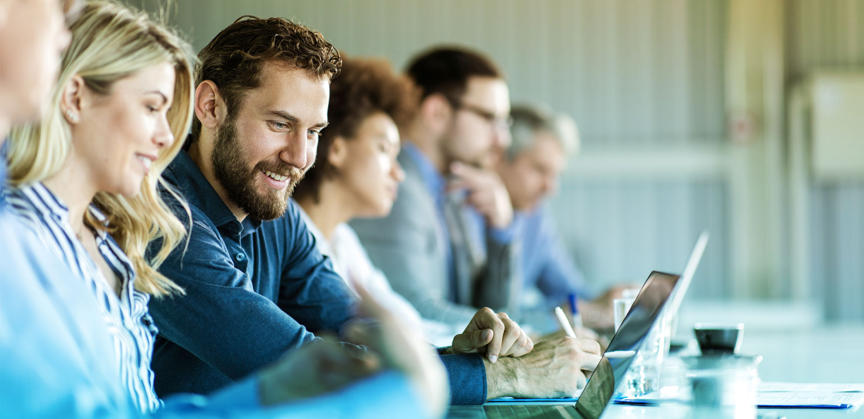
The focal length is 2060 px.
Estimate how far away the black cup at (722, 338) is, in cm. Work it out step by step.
Endpoints: (693, 331), (743, 331)
Actual span ≈ 6.2 cm
Apparent span = 743 − 693 = 50 px
Depth = focal length × actual span ÷ apparent span = 2060 × 6.2 ÷ 50 = 255.4 cm
